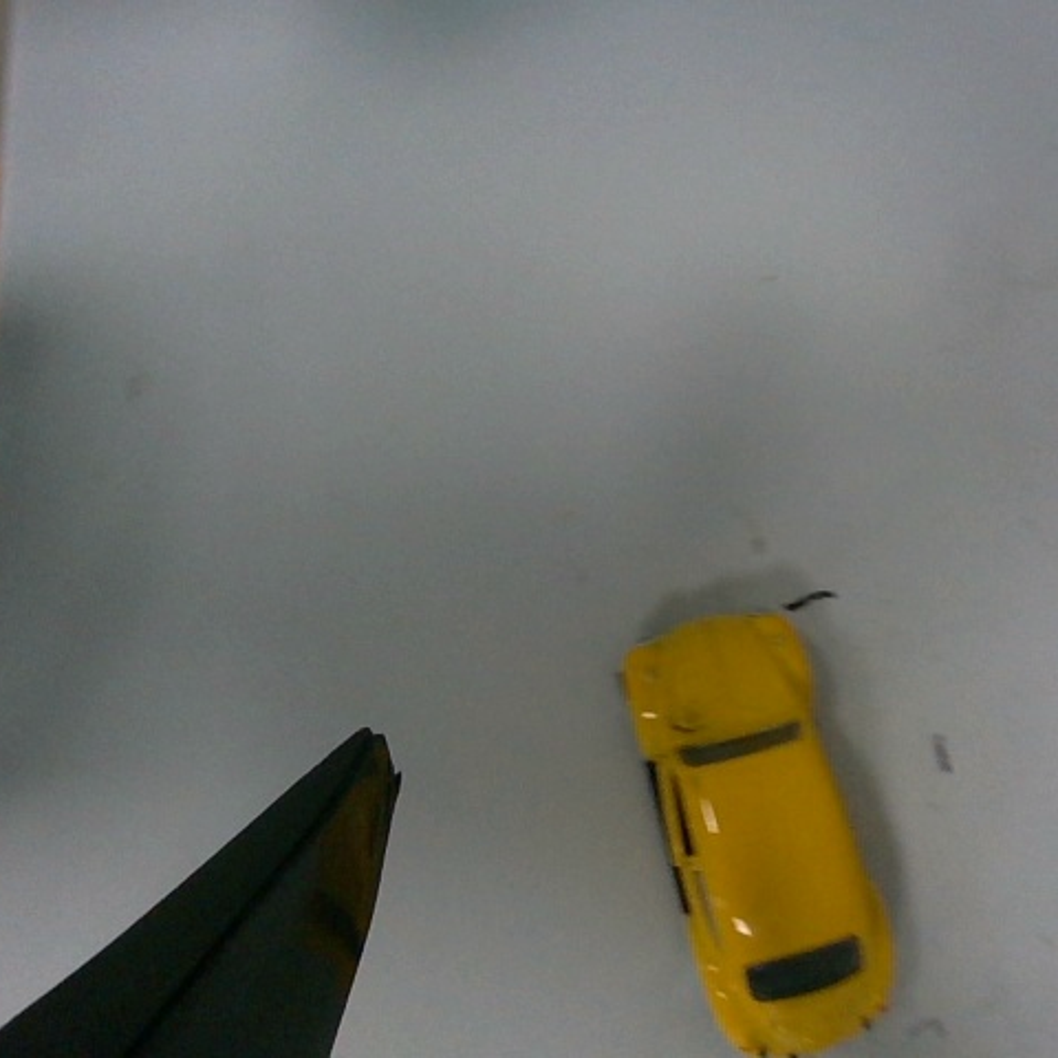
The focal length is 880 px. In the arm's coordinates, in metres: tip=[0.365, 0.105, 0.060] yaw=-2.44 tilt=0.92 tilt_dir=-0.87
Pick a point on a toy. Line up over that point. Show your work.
Toy: pixel (752, 827)
Going straight down, the gripper lands at: (666, 822)
Gap right in the picture ≈ 0.018 m
Gap up in the picture ≈ -0.002 m
Picture right, in the arm's axes = (cos(yaw), sin(yaw)) = (cos(-2.44), sin(-2.44)) = (-0.764, -0.645)
Picture up, in the arm's axes = (-sin(yaw), cos(yaw)) = (0.645, -0.764)
Move = gap right * picture right + gap up * picture up = 0.018 * (-0.764, -0.645) + (-0.002) * (0.645, -0.764) = (-0.015, -0.010) m
New position = tip + move = (0.365, 0.105) + (-0.015, -0.010) = (0.350, 0.095) m
Length of the move = sqrt((-0.015)^2 + (-0.010)^2) = 0.018 m
Already lined up (within 0.02 m)? 0.018 < 0.02, so yes
